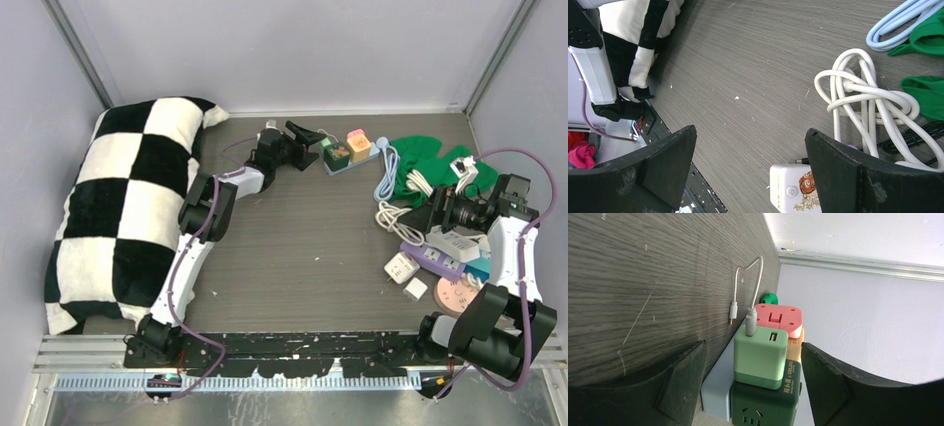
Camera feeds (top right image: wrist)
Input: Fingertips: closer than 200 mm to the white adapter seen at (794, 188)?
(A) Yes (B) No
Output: A
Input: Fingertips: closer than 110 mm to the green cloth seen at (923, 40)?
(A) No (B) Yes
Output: A
